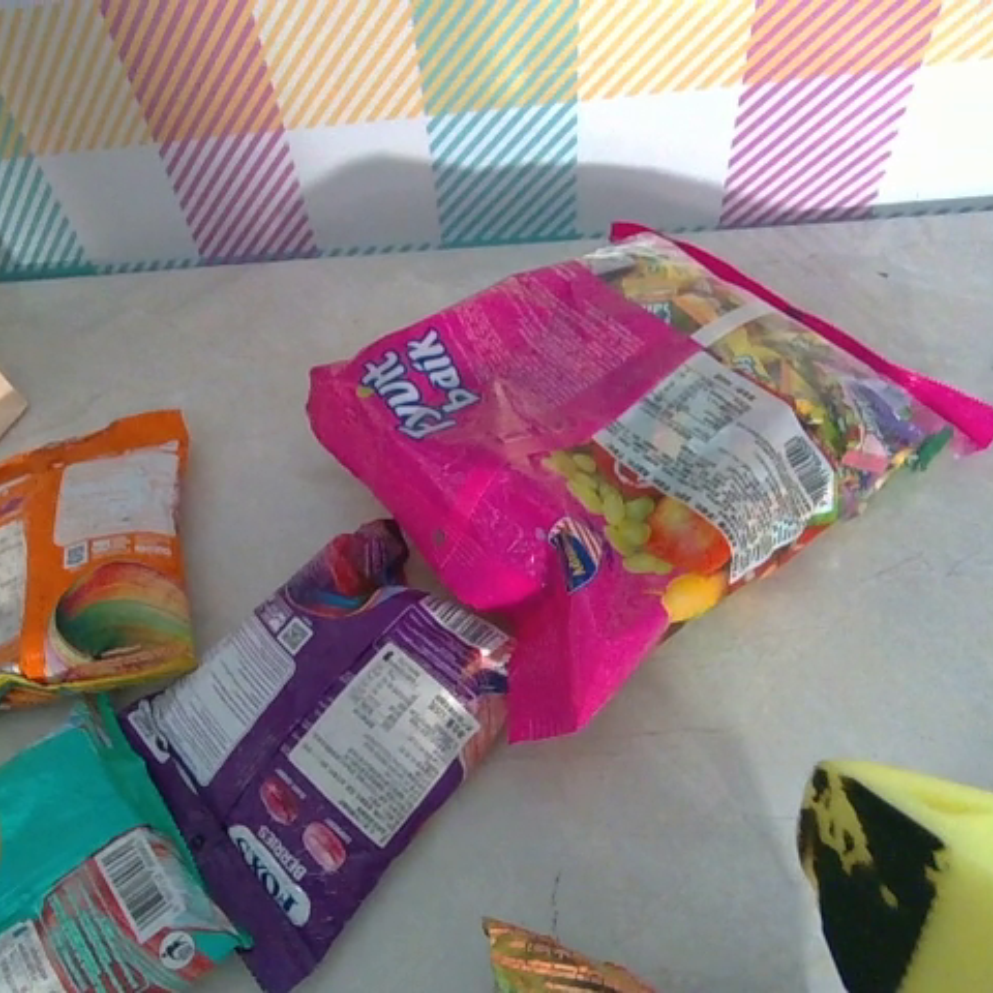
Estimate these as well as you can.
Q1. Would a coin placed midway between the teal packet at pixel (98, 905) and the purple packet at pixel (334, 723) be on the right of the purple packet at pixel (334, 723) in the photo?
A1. no

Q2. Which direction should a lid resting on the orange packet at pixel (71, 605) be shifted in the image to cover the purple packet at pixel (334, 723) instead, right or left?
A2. right

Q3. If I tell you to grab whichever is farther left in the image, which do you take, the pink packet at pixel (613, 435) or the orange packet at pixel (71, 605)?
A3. the orange packet

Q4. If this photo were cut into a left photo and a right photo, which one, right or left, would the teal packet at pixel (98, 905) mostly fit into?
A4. left

